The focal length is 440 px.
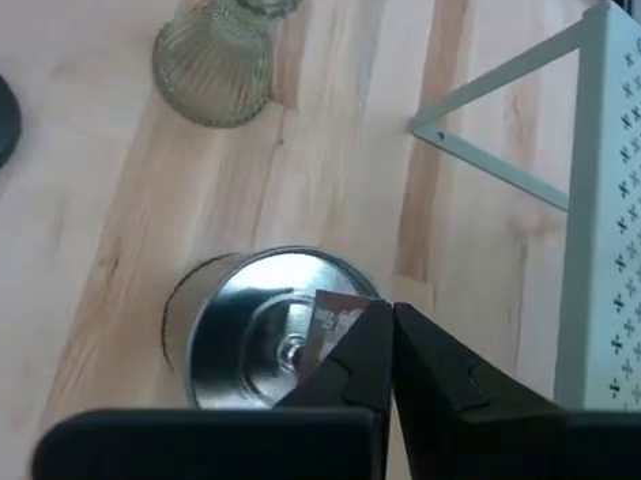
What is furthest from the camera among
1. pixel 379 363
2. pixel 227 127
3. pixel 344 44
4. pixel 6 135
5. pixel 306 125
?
pixel 344 44

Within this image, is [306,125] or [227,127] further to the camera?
[306,125]

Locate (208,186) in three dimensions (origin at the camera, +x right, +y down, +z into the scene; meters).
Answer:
(-0.063, -0.030, 0.255)

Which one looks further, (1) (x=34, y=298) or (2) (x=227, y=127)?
(2) (x=227, y=127)

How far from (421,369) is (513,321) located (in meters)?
0.31

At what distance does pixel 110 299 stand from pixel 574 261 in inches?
8.36

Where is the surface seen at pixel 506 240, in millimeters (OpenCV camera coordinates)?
(154, 0, 354)

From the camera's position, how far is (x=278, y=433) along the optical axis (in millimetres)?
35

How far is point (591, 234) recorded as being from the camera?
16.2cm

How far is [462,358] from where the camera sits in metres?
0.07

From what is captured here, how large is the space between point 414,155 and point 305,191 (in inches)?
3.74

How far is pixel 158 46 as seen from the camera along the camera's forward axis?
24.9cm

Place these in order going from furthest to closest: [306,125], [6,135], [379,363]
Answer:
[306,125]
[6,135]
[379,363]

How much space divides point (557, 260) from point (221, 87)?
31.1cm

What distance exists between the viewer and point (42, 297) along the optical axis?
0.21 meters

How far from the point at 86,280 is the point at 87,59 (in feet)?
0.38

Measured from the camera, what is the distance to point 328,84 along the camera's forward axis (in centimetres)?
30.0

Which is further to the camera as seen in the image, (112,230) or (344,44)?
(344,44)

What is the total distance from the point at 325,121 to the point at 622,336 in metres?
0.21

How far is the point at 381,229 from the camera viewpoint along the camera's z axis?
302 mm

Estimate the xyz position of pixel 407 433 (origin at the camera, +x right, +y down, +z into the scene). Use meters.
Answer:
(0.017, 0.037, 0.084)

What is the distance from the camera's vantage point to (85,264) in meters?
0.22

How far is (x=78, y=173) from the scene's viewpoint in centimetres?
22.8
